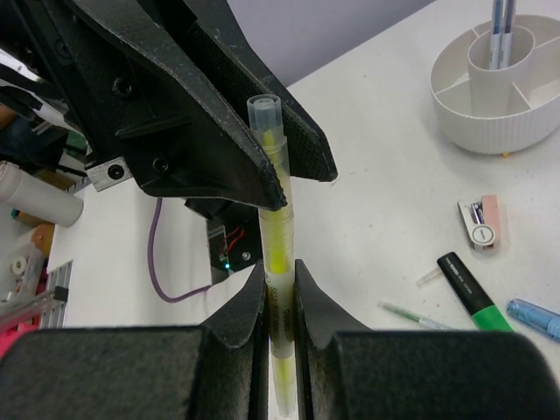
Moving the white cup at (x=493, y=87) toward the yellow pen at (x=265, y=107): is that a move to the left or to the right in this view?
left
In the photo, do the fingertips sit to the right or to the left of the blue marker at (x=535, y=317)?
left
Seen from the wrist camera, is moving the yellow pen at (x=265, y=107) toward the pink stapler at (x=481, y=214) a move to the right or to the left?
right
